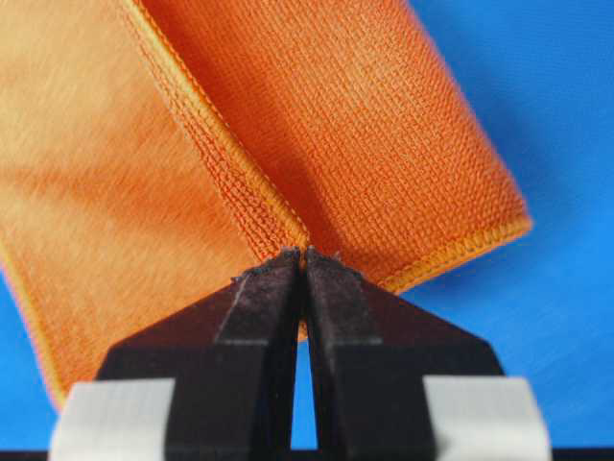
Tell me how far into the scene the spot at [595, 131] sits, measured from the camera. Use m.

0.203 meters

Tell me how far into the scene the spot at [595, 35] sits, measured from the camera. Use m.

0.202 meters

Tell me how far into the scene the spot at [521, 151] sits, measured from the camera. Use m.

0.209 meters

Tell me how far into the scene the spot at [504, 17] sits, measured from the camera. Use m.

0.209 meters

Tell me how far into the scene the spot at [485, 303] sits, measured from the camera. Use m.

0.209 meters

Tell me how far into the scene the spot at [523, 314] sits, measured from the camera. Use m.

0.207 meters

